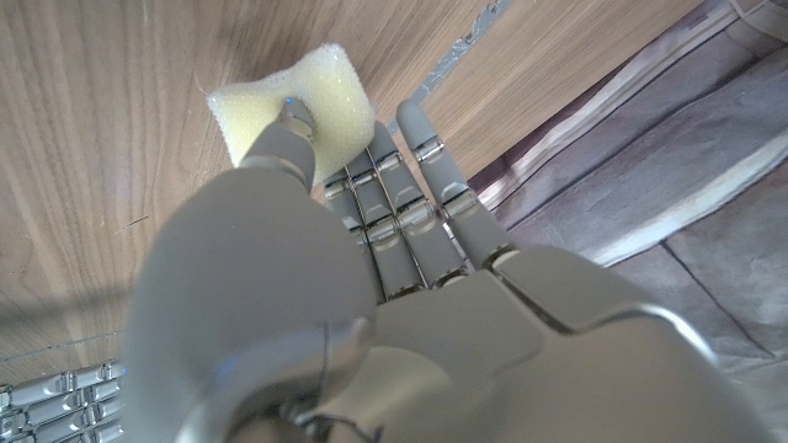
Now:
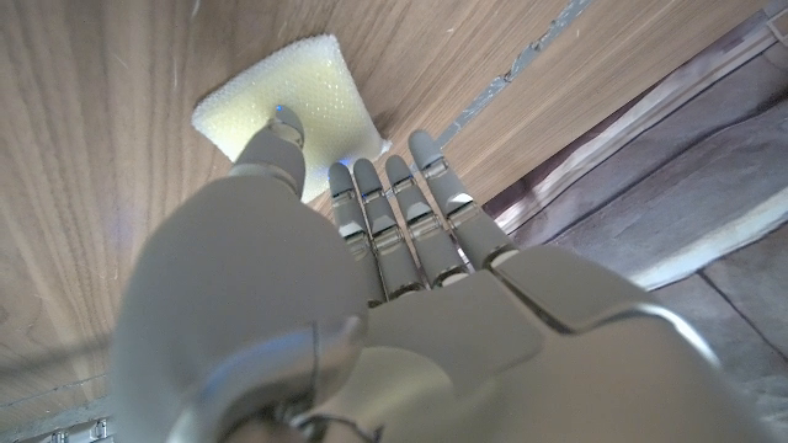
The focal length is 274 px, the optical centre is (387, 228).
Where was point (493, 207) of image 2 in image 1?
[476, 184]
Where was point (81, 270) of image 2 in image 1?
[69, 212]
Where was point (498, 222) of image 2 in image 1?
[482, 200]
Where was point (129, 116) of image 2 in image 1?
[104, 49]
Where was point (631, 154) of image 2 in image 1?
[604, 130]
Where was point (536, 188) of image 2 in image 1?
[515, 165]
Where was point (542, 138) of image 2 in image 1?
[517, 111]
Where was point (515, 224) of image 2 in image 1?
[496, 201]
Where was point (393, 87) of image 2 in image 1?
[355, 41]
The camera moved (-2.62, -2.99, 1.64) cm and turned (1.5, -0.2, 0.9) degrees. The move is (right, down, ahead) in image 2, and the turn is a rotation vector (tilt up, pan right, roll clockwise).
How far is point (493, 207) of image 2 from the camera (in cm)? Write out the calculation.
In image 1: (476, 184)
Lens distortion: small
Without the rotation = (476, 184) rotated by (-1.5, 0.2, -0.9) degrees = (476, 190)
Parallax in x = 476 - 493 = -17 px
Pixels from centre = 476 - 387 = 89 px
Depth = (focal length * move right - pixels from centre * move ahead) / parallax = (274 * (-2.62) - 89 * 1.64) / (-17) = (-717.88 - 145.96) / (-17) = -863.84 / (-17) = 50.8 cm
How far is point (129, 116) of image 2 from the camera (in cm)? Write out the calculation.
In image 1: (104, 49)
Lens distortion: small, but non-square pixels can throw off triangulation
Depth ≈ 12.2 cm
